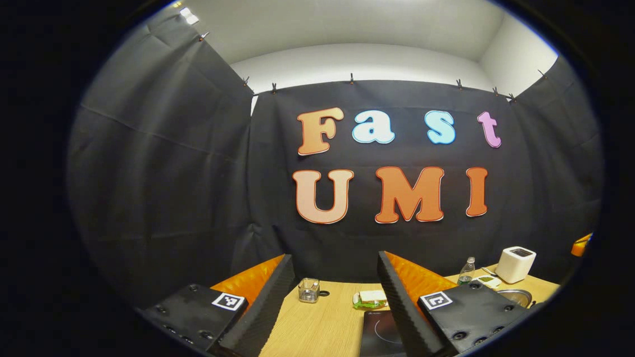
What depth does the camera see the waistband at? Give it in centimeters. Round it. Not in frame
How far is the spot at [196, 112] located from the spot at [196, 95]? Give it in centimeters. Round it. 9 cm
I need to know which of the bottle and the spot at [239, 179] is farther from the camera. The spot at [239, 179]
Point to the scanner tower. Not in frame
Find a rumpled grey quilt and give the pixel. Can't see any rumpled grey quilt
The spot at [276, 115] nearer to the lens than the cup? Nope
